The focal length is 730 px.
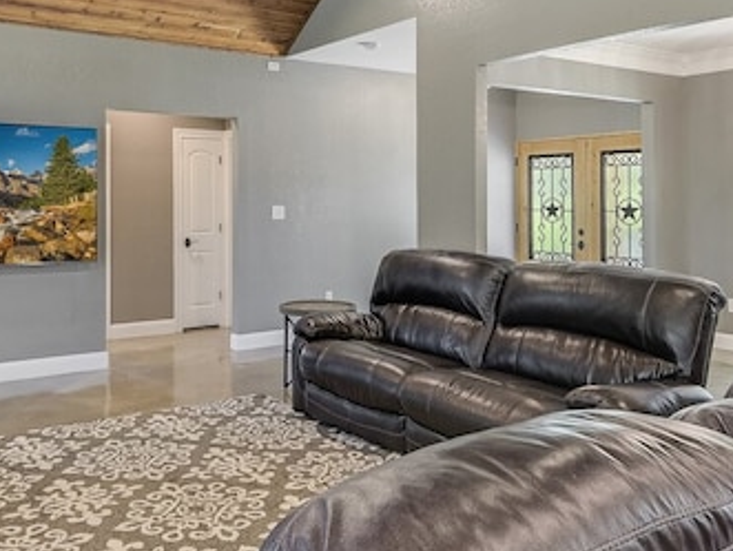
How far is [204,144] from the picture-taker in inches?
297

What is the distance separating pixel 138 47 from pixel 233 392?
9.66ft

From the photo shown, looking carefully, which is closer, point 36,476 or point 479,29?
point 36,476

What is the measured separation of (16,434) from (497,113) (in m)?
6.12

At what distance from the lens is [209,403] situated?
4.85 m

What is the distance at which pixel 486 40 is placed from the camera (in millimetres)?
4989

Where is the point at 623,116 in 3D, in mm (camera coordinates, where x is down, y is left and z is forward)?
(-1648, -2578, 7567)

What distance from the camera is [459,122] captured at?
5.24 m

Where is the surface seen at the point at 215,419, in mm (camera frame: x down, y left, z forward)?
(872, 941, 4486)

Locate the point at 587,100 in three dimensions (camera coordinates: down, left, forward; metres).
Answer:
(-1.87, -2.31, 7.80)

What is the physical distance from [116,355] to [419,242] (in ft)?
9.44

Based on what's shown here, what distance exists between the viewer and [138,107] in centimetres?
581

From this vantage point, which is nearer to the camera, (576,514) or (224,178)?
(576,514)

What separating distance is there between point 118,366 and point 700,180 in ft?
17.7

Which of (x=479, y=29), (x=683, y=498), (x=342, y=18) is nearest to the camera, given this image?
(x=683, y=498)

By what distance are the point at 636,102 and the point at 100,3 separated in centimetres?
495

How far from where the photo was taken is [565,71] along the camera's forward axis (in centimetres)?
583

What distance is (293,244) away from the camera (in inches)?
273

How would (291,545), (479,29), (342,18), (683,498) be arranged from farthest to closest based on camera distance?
(342,18)
(479,29)
(683,498)
(291,545)

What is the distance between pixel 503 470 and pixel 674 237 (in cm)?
663

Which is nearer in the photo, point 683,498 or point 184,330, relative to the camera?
point 683,498

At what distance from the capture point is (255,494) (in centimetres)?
340

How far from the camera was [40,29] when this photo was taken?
17.1 feet
